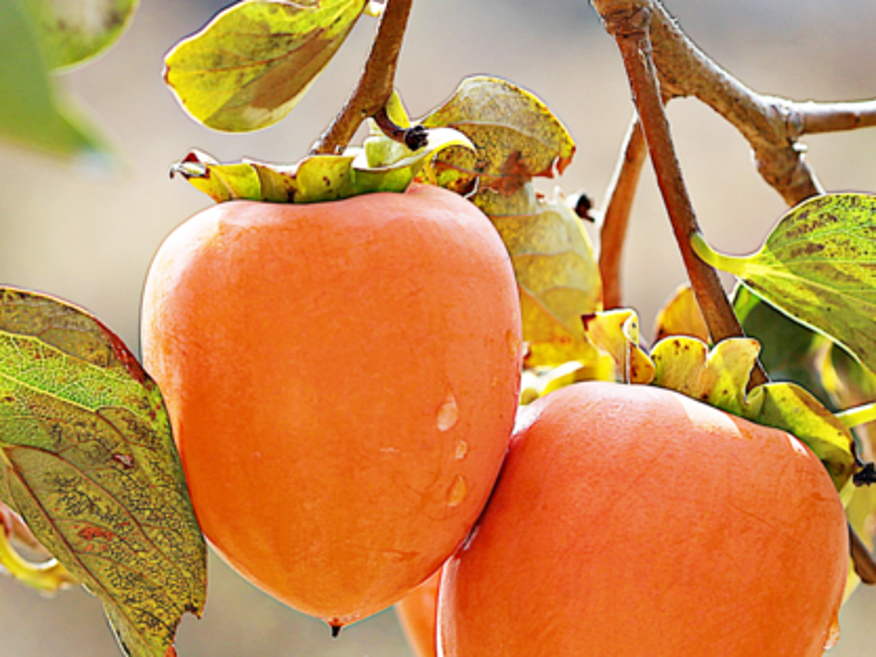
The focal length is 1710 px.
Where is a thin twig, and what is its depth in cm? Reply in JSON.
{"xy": [669, 166], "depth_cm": 32.2}
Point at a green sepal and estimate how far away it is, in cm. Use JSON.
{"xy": [318, 173], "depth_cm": 29.9}
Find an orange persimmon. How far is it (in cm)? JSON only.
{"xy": [337, 385], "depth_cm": 28.0}
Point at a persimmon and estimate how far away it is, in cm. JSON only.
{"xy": [639, 601], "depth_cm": 29.3}
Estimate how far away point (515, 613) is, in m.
0.30
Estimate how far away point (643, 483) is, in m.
0.30
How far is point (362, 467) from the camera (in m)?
0.28
